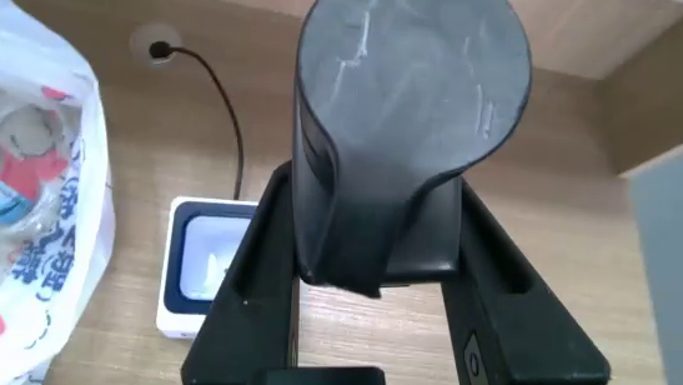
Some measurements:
range to the spot at pixel (209,156) ... 428 mm
farther item, the spot at pixel (563,86) vs the spot at pixel (324,309) ... the spot at pixel (563,86)
distance from camera to the spot at pixel (281,60) ... 491 mm
farther of the spot at pixel (224,220) and the spot at pixel (497,181) ... the spot at pixel (497,181)
the spot at pixel (58,174) camera depth ... 390 mm
